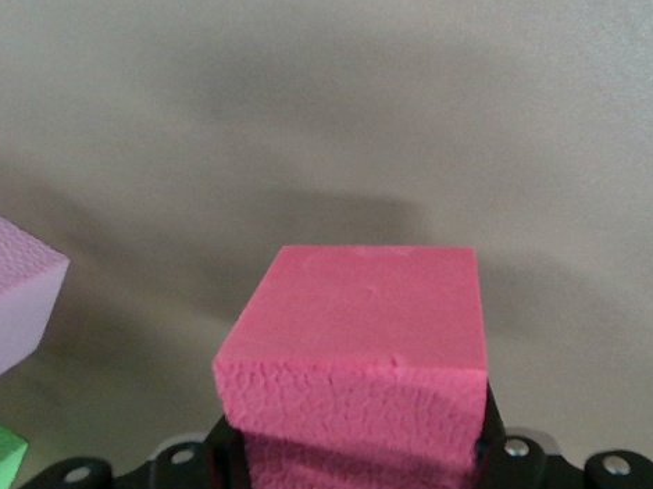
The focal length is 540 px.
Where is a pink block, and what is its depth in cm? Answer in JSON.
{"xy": [352, 359], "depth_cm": 11.7}
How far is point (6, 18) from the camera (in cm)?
22.7
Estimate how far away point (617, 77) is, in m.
0.191
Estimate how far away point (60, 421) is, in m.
0.293
